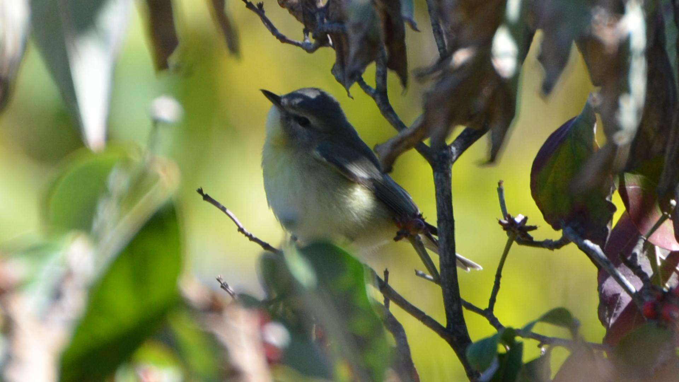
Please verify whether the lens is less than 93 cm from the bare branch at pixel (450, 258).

yes

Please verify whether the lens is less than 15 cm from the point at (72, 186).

no

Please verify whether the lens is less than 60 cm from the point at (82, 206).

yes

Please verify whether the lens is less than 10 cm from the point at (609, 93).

no

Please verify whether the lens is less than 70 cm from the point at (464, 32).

yes

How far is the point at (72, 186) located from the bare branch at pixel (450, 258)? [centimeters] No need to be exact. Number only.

20

